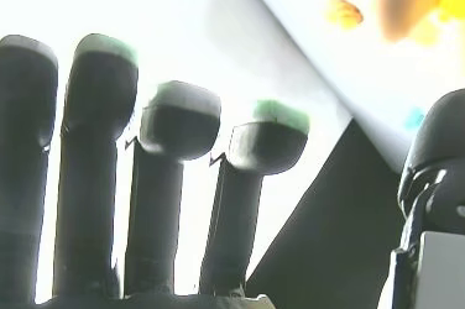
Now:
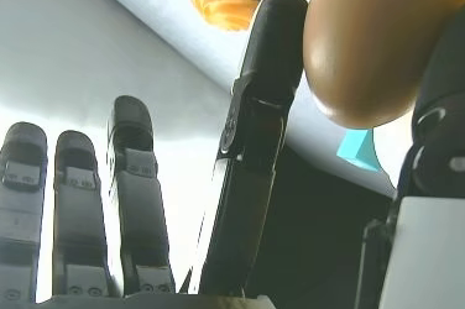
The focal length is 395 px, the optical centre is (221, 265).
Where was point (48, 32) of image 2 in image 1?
[240, 30]
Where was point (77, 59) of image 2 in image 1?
[250, 48]
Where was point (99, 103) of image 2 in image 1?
[255, 77]
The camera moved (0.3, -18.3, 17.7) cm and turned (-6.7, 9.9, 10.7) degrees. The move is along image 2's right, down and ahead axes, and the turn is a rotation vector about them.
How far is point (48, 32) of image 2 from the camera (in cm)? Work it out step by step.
Same point in image 1: (240, 30)
Lens distortion: too large to triangulate
Estimated depth ≈ 26.7 cm
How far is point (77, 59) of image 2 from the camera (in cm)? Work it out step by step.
Same point in image 1: (250, 48)
Lens distortion: too large to triangulate
Estimated depth ≈ 29.2 cm
